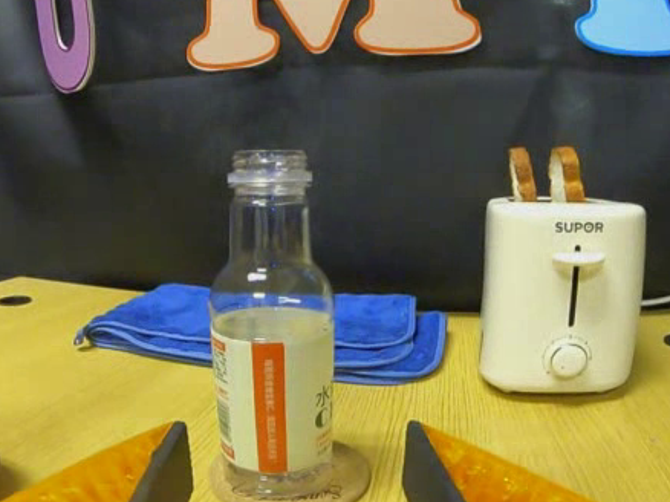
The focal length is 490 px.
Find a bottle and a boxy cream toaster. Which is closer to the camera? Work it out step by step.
Bottle: at (269, 306), depth ≈ 19.6 cm
Boxy cream toaster: at (569, 237), depth ≈ 29.1 cm
Compare the depths: 19.6 < 29.1
Closer to the camera: bottle
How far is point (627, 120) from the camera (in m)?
0.444
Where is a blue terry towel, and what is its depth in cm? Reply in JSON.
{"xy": [155, 326], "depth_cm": 46.2}
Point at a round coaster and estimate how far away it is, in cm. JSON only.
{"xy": [338, 495], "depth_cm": 21.3}
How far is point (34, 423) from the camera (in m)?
0.279
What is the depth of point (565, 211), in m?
0.294
